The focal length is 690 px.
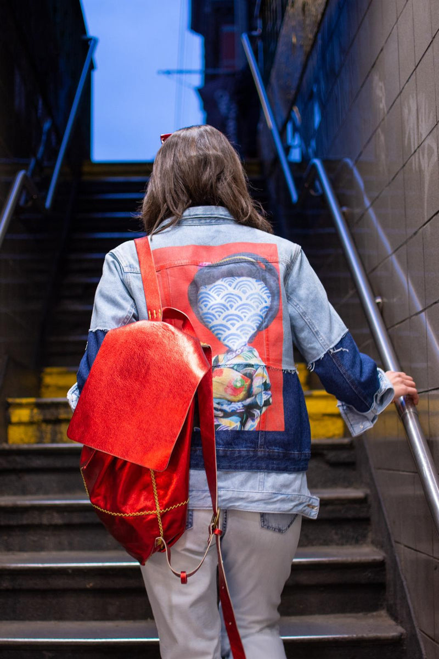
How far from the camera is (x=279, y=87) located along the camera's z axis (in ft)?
16.0

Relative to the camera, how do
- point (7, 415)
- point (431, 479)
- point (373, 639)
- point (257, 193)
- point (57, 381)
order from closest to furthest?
point (431, 479)
point (373, 639)
point (7, 415)
point (57, 381)
point (257, 193)

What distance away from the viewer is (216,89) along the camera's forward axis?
10.8 metres

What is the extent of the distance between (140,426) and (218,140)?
0.61m

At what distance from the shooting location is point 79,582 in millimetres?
2211

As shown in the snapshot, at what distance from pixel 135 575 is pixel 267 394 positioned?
1194mm

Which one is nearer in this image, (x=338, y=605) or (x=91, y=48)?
(x=338, y=605)

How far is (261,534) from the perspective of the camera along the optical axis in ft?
4.09

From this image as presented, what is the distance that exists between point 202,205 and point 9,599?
1515 mm

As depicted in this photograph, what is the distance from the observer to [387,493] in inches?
89.7

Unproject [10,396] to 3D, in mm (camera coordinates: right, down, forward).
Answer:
(-938, 301, 3086)

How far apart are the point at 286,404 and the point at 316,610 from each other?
1208mm

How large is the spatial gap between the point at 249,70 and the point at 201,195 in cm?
823

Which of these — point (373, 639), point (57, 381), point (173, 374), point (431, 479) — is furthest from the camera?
point (57, 381)

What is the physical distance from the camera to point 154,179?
1.42m

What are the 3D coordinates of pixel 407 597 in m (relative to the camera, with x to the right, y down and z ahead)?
(0.55, 0.78, 2.01)

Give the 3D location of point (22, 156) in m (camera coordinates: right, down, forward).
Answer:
(-1.06, -0.92, 3.69)

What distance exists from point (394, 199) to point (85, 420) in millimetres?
1311

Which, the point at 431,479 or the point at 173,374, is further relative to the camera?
the point at 431,479

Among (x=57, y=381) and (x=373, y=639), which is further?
(x=57, y=381)

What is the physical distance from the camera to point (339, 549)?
7.77 ft

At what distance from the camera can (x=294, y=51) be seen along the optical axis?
4.08m

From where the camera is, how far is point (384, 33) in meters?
2.19
